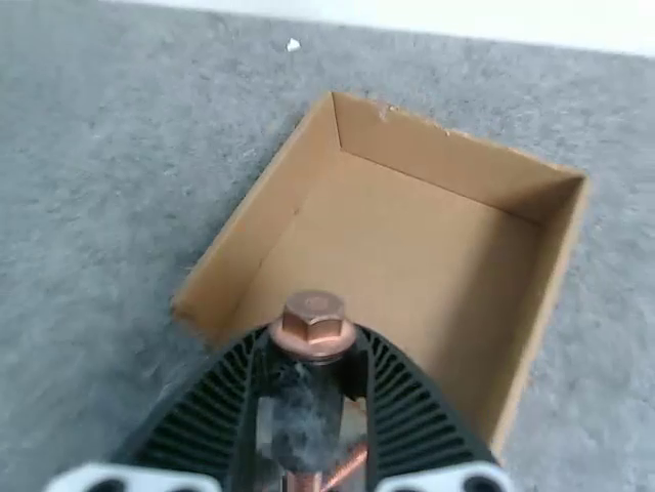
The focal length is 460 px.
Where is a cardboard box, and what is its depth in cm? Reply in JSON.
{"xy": [440, 230], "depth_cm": 27.9}
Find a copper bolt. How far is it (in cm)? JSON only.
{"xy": [312, 328], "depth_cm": 10.8}
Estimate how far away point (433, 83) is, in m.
0.35
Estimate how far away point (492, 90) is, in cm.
33.8
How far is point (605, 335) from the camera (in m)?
0.24
